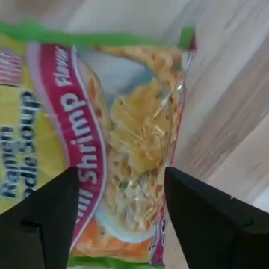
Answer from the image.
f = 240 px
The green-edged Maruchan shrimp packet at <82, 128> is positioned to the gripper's left.
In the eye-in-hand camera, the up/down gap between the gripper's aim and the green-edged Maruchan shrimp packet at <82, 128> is 23 millimeters up.
